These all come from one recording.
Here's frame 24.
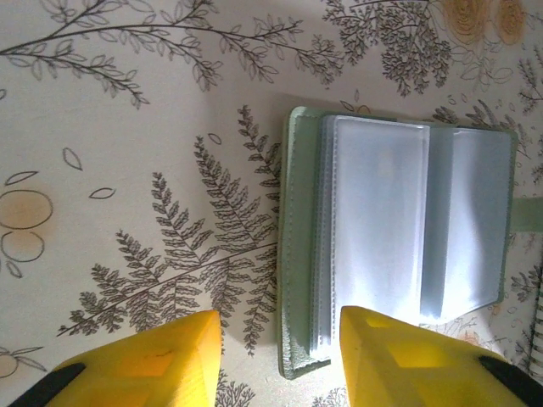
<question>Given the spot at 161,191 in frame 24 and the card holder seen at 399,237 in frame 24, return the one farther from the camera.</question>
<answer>the card holder seen at 399,237 in frame 24</answer>
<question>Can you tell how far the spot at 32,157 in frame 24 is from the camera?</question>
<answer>8.9 centimetres</answer>
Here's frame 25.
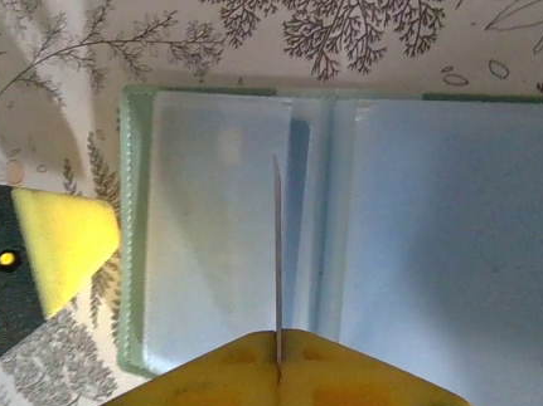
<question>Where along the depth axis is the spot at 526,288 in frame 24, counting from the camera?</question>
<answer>22.7 centimetres</answer>
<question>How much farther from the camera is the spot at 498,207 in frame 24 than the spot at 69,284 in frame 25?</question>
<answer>4.6 centimetres</answer>
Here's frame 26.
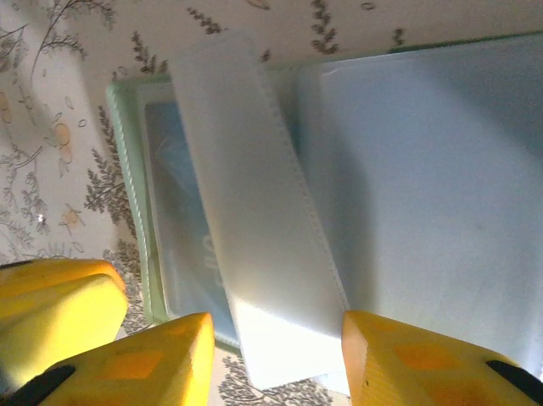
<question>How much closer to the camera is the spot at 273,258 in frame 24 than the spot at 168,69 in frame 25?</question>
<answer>4.1 centimetres</answer>
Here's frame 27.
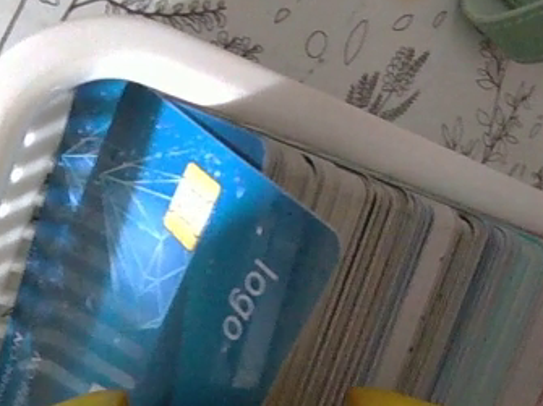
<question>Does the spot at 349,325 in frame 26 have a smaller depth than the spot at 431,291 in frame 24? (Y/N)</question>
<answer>Y</answer>
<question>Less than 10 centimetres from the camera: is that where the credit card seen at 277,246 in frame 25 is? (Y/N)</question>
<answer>N</answer>
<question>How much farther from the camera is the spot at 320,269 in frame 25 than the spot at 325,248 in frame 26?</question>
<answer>3.9 centimetres</answer>
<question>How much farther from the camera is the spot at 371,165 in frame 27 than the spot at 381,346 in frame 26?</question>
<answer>4.4 centimetres</answer>
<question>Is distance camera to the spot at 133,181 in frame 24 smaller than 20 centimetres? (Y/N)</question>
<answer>Y</answer>
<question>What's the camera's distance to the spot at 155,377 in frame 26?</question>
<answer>6.0 centimetres</answer>
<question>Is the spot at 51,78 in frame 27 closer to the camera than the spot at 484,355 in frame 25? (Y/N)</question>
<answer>Y</answer>
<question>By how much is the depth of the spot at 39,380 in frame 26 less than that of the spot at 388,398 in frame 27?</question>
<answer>2.6 centimetres</answer>
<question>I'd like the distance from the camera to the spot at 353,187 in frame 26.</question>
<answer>9.3 centimetres</answer>
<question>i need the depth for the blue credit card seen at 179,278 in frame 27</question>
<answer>8.8 centimetres</answer>
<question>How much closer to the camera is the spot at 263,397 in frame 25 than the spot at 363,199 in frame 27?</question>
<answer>2.4 centimetres</answer>
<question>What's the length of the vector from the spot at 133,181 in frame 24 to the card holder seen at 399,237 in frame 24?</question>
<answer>10.7 centimetres</answer>
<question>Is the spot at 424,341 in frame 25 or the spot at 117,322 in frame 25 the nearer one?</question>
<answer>the spot at 424,341 in frame 25</answer>
